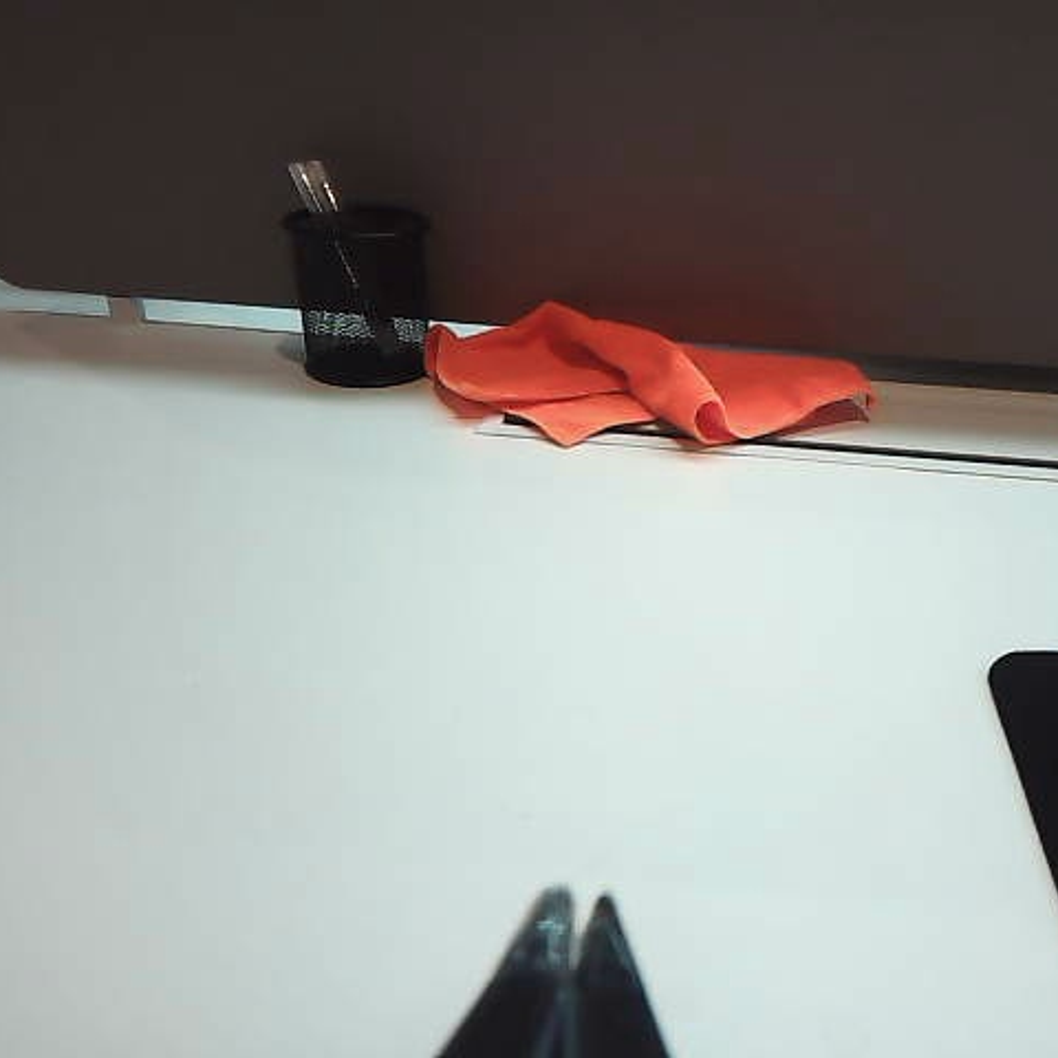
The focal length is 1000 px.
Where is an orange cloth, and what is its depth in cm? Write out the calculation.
Location: (635, 380)
Edges: (425, 346), (816, 426)
Apparent span = √((816 − 425)² + (426 − 346)²) = 399 px
Physical span ≈ 26.5 cm
Depth = focal length × physical span / apparent span = 1000 × 26.5 / 399 = 66.4 cm
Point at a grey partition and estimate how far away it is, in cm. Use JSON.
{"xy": [834, 155], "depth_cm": 64.2}
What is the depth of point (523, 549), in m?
0.482
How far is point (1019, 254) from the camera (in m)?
0.662
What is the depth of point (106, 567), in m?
0.451
